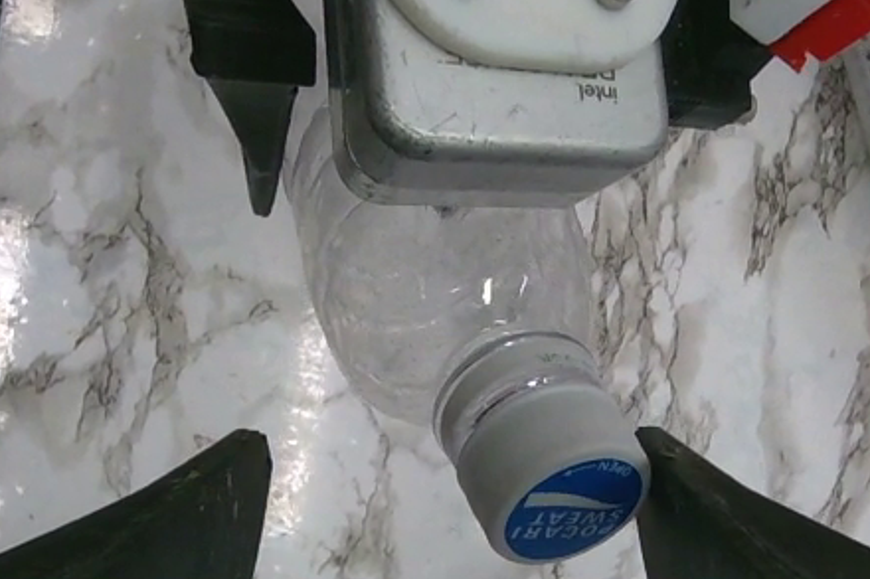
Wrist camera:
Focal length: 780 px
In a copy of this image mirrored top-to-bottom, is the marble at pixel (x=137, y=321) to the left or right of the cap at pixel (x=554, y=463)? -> Left
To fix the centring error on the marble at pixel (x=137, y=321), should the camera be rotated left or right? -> Left
